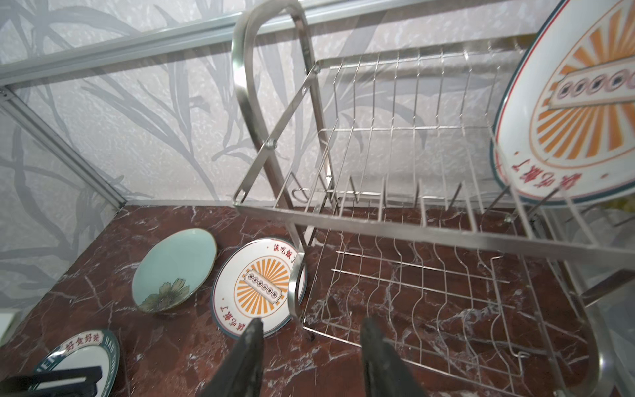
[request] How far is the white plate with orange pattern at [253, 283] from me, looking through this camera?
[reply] 47.4 cm
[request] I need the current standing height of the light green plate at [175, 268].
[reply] 2.1 cm
